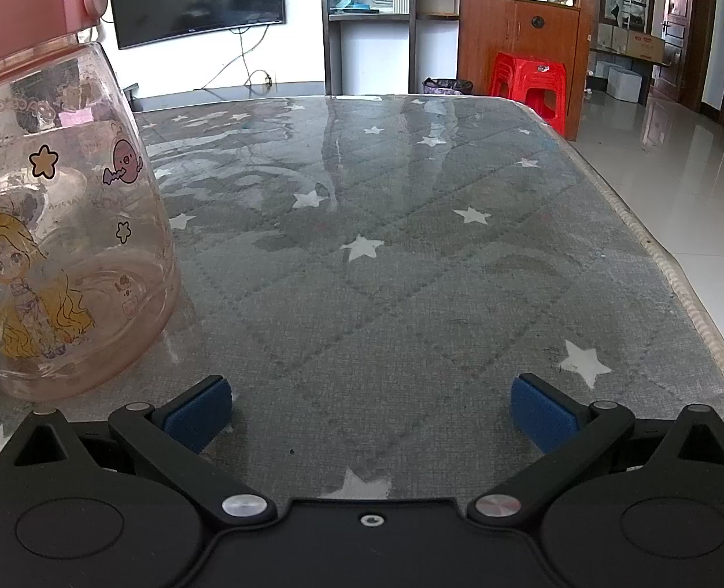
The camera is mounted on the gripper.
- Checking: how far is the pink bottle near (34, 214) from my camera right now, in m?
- Depth: 0.109 meters.
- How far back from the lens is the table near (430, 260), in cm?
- Somewhere near 23.2 centimeters.
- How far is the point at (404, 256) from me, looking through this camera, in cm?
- 23.5 centimeters from the camera.
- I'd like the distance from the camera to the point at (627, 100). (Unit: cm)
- 330.0 centimeters.
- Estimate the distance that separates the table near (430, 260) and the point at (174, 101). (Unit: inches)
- That's roughly 96.7 inches.
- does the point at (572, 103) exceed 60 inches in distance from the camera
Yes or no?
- yes
